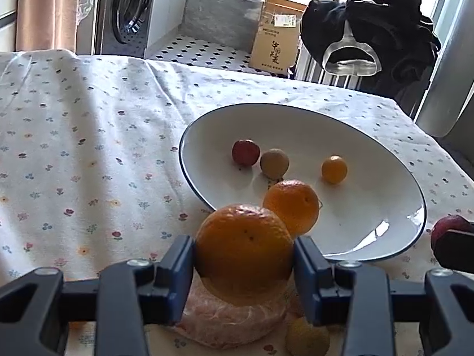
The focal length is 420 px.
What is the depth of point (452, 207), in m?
0.404
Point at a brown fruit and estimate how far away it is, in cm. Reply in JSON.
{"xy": [273, 162], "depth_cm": 36.2}
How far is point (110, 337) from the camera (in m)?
0.067
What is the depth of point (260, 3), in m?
2.710
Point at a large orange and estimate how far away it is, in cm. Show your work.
Position in the image: (242, 246)
Opposite edges: (241, 305), (245, 205)
Size in the image = sqrt((245 - 241)**2 + (305 - 205)**2) = 100 px
True size ~ 3.5 cm
Depth = focal length * true size / size in the image = 420 * 3.5 / 100 = 14.7 cm
